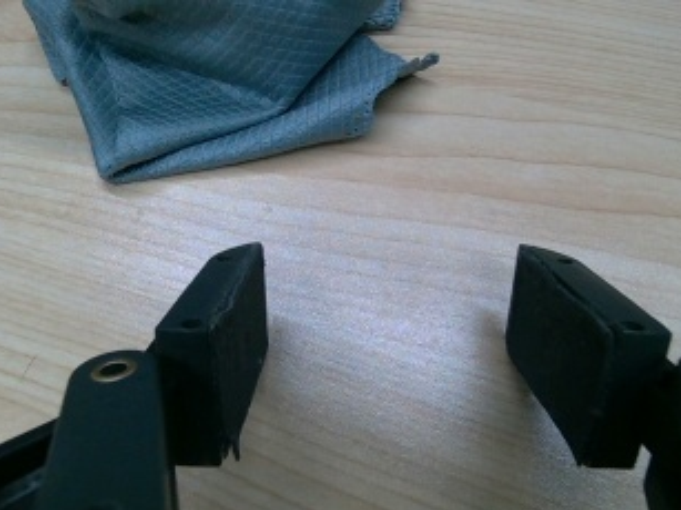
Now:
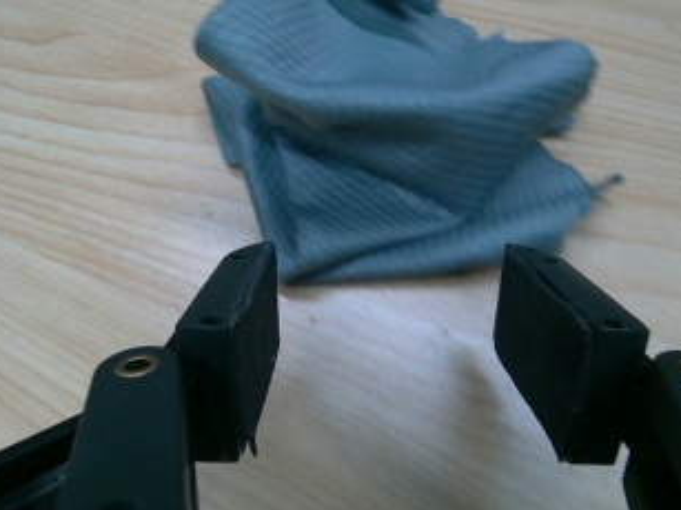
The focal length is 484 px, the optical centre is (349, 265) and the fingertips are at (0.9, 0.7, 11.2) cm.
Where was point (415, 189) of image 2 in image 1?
[237, 83]
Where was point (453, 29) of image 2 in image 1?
out of view
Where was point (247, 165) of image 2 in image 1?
[70, 76]
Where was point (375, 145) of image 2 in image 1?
[189, 39]
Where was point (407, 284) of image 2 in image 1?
[230, 169]
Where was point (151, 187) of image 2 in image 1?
out of view
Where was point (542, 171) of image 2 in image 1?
[366, 61]
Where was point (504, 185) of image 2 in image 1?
[325, 73]
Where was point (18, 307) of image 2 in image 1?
out of view
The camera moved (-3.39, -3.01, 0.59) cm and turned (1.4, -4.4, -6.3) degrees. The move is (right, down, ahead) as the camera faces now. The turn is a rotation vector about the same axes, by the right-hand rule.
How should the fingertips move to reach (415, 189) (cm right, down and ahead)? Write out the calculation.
Same point in image 1: (237, 83)
Lens distortion: small
Corrected for the turn = (237, 83) rotated by (-1.4, 4.4, 6.3) degrees = (296, 90)
Disparity in x = 296 − 415 = -119 px
Pixels from centre = 296 − 349 = -53 px
Depth = (focal length × move right − pixels from centre × move ahead) / disparity = (484 × (-3.39) − (-53) × 0.59) / (-119) = (-1640.76 − (-31.27)) / (-119) = -1609.49 / (-119) = 13.5 cm
Right of the camera = (x − centre x) × depth / focal length = (415 − 349) × 13.5 / 484 = 1.8 cm
Down from the camera = (y − centre y) × depth / focal length = (189 − 265) × 13.5 / 484 = -2.1 cm
From the fingertips = (right, down, depth) − fingertips = (1.8, -2.1, 13.5) − (0.9, 0.7, 11.2) = (0.9, -2.8, 2.3) cm
Is that point where the fingertips would close? no
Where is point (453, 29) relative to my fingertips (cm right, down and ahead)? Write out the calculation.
Same point in image 1: out of view, so can't triangulate
Estimated depth ≈ 17.0 cm
Right of the camera = (x − centre x) × depth / focal length = (453 − 349) × 17.0 / 484 = 3.7 cm
Down from the camera = (y − centre y) × depth / focal length = (29 − 265) × 17.0 / 484 = -8.3 cm
From the fingertips = (right, down, depth) − fingertips = (3.7, -8.3, 17.0) − (0.9, 0.7, 11.2) = (2.8, -9.0, 5.8) cm
Is that point where the fingertips would close? no
